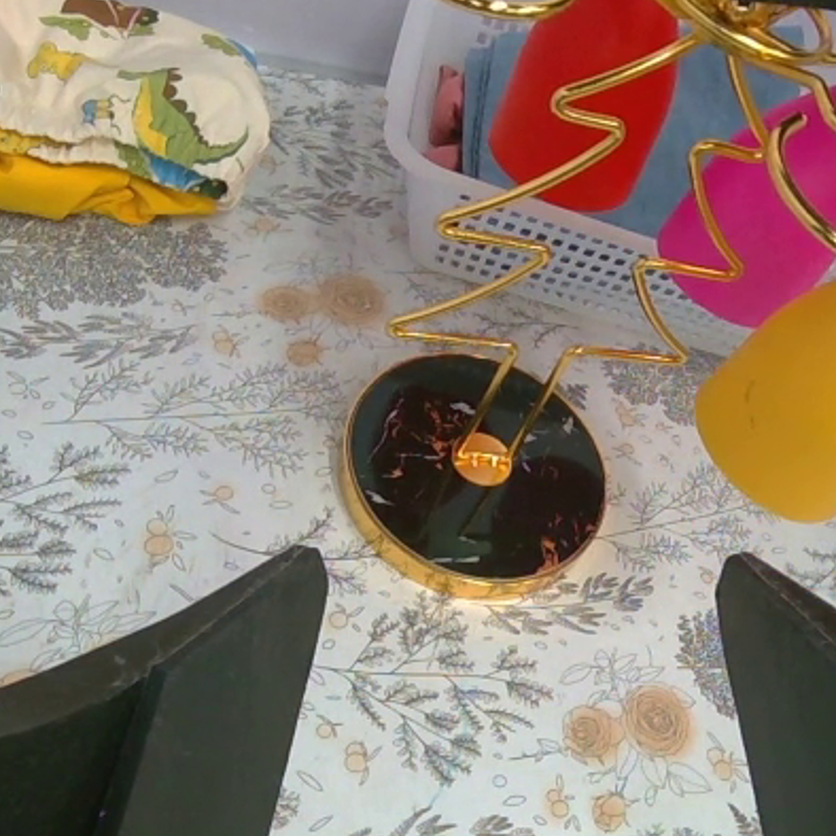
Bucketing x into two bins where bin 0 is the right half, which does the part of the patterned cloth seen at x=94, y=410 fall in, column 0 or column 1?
Column 1.

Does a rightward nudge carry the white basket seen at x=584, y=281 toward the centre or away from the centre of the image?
Away from the centre.

